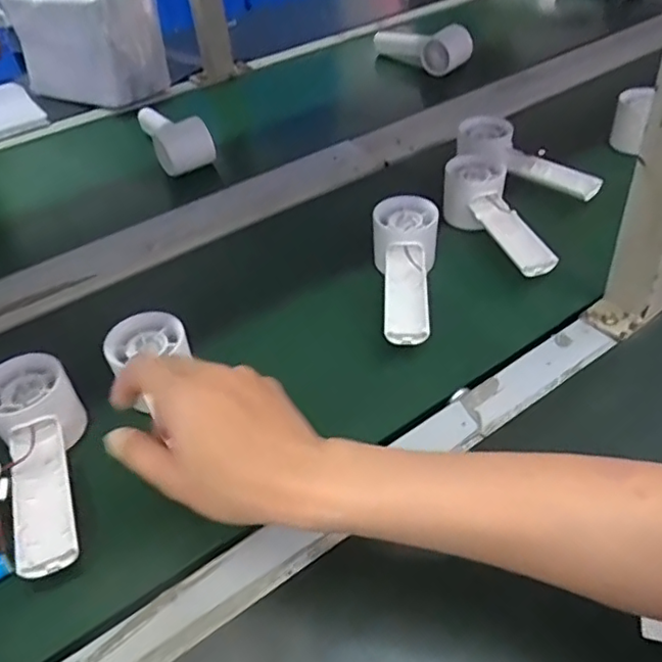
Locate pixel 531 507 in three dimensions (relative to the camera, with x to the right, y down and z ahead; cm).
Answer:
(8.9, 7.8, 27.0)

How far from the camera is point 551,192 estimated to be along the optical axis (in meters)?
0.620

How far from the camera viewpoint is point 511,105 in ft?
2.650

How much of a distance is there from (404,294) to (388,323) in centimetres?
3.1

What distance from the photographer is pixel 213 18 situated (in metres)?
0.908

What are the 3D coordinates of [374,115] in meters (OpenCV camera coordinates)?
(0.074, -0.368, 1.037)

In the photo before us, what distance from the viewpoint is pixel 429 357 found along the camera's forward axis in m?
0.544

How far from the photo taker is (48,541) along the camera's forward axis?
36.3 centimetres

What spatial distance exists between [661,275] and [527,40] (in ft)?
3.885

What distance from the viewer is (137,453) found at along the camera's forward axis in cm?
33.3

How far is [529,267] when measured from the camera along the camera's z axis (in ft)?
1.703

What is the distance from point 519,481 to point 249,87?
35.25 inches

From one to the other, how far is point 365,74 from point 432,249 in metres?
0.593

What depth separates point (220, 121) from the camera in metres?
1.004

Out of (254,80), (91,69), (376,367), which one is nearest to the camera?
(376,367)

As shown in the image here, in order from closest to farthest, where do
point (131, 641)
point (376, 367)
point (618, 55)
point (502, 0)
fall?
point (131, 641)
point (376, 367)
point (618, 55)
point (502, 0)

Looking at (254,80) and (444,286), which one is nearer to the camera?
(444,286)

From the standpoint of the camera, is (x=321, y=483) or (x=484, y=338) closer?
(x=321, y=483)

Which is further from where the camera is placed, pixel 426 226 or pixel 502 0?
pixel 502 0

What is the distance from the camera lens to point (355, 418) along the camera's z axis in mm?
587

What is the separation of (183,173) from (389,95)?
44.3cm

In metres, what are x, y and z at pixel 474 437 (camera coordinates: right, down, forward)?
(0.100, 0.075, 0.423)

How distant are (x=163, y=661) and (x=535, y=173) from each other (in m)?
0.552
